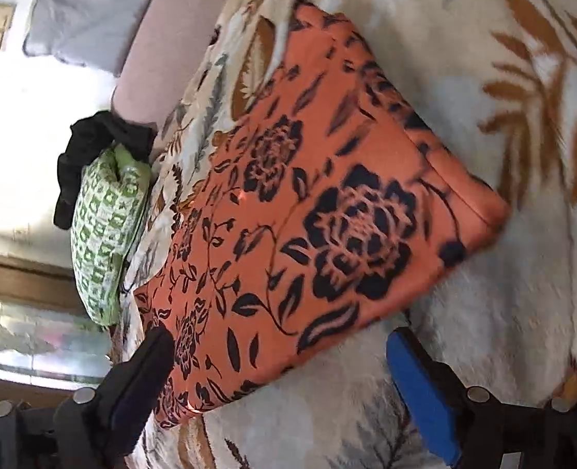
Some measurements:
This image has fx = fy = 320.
| Euclidean the garment at pixel <314, 198>–the blanket at pixel <529, 135> | 12.7 centimeters |
| the garment at pixel <314, 198> range from camera | 19.1 centimeters |
| viewer distance to pixel <460, 418> | 6.3 centimeters |
| camera range to the blanket at pixel <529, 135> | 10.8 centimeters |
| pixel <369, 25> to pixel <260, 20> dist | 28.7 centimeters |
| far object pixel <218, 422> vs pixel <260, 20> | Pixel <260, 20> |
| pixel <369, 25> z distance from camera | 21.0 centimeters |
| est. distance pixel <218, 422> to pixel <474, 353> | 26.7 centimeters |
